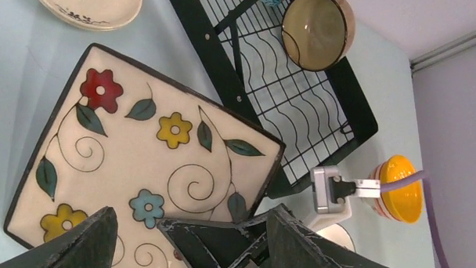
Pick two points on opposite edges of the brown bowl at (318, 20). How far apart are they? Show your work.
Actual span ~ 12.7 cm
Opposite edges: (282, 30), (355, 30)
Span in the image = 355 - 282 = 73 px
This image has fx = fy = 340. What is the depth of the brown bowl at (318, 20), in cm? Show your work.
Distance = focal length * actual span / span in the image = 340 * 12.7 / 73 = 59.2 cm
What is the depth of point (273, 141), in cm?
32.2
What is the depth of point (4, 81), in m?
0.365
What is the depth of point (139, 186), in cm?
33.2
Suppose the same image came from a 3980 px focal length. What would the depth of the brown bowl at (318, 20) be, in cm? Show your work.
Distance = focal length * actual span / span in the image = 3980 * 12.7 / 73 = 692.4 cm
